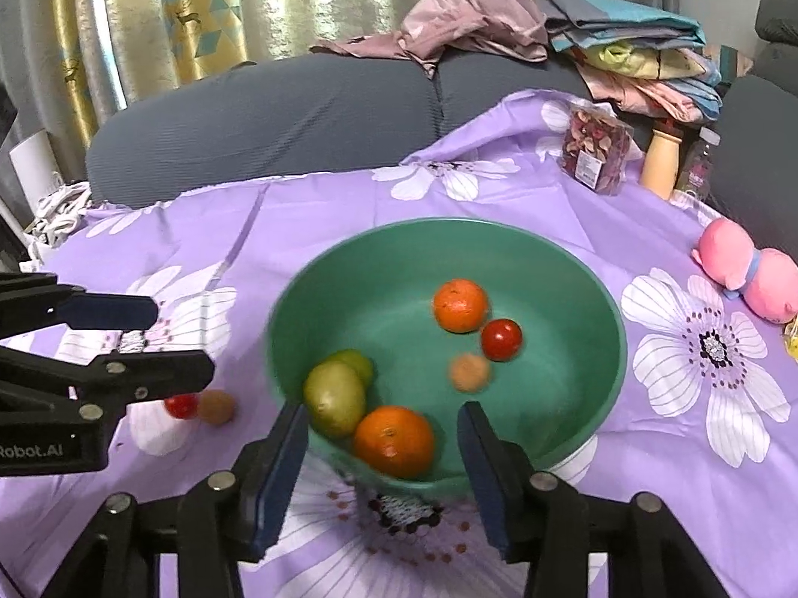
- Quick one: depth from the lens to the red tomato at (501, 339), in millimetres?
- About 240 millimetres.
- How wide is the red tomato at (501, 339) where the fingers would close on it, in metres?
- About 0.030 metres.
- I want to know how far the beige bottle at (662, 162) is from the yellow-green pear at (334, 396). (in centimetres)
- I'd say 64.1 centimetres.
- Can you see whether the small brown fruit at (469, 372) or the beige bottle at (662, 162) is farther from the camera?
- The farther one is the beige bottle.
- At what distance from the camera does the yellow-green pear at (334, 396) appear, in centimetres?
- About 19.7 centimetres from the camera.
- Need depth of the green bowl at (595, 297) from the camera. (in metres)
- I'd say 0.200 metres.
